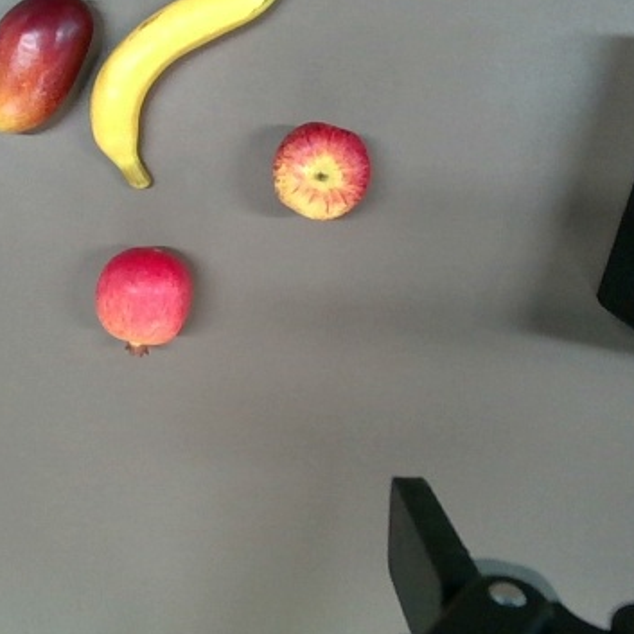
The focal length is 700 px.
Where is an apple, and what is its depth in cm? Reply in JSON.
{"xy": [320, 166], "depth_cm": 51.2}
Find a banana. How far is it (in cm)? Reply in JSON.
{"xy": [220, 8], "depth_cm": 51.9}
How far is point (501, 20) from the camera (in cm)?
54.7
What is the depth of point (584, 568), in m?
0.635
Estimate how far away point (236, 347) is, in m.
0.606
